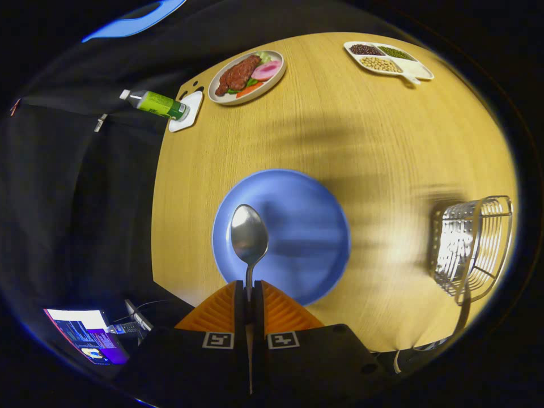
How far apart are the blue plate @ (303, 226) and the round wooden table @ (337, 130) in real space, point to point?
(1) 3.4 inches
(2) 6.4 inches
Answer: (2) 6.4 inches
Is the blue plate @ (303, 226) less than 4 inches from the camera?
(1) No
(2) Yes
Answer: (1) No
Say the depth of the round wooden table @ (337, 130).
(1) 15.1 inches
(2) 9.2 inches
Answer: (2) 9.2 inches
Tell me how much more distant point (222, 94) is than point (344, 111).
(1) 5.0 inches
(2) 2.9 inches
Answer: (1) 5.0 inches
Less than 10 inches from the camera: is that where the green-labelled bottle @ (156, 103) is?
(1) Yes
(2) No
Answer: (2) No
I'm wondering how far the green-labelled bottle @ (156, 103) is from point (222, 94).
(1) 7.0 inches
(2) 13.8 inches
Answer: (1) 7.0 inches
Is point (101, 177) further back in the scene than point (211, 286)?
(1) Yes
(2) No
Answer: (1) Yes
